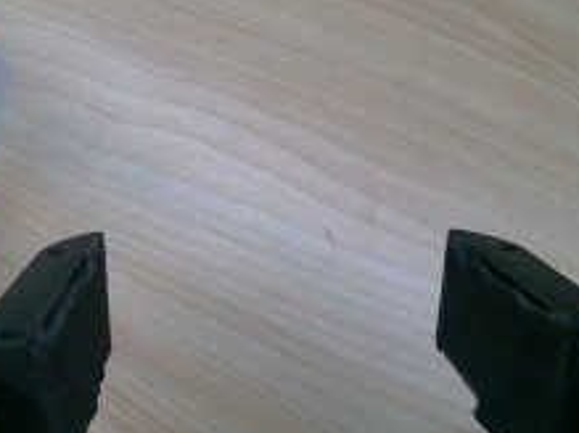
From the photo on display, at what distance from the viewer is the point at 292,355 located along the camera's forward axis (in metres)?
0.195

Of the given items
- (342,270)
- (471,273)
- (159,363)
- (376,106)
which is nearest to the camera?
(471,273)

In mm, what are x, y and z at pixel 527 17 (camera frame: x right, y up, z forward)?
(106, 90, 274)

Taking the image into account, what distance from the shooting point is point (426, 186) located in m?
0.229

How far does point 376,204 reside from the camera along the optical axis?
22.3 centimetres

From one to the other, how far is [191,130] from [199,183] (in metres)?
0.024

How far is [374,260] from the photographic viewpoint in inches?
8.39

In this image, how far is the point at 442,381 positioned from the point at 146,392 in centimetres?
9.8

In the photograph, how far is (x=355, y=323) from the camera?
202 millimetres

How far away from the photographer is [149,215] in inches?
8.28

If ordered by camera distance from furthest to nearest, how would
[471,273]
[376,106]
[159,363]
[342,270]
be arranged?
[376,106] → [342,270] → [159,363] → [471,273]

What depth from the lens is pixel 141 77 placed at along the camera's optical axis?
0.237 meters

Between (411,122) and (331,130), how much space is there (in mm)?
33

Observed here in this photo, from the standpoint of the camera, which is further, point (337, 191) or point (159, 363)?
point (337, 191)

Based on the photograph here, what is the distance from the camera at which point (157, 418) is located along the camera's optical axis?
0.592 ft

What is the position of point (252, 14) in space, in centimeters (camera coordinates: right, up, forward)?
(-1.7, 9.0, 25.9)

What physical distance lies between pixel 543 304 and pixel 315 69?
0.613 ft

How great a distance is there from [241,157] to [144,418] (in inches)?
4.07

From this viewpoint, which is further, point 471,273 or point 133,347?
point 133,347

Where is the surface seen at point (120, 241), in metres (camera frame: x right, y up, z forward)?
(-0.062, -0.009, 0.205)

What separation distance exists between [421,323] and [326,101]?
97 millimetres

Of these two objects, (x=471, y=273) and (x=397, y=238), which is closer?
(x=471, y=273)

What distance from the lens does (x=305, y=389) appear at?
0.625 feet
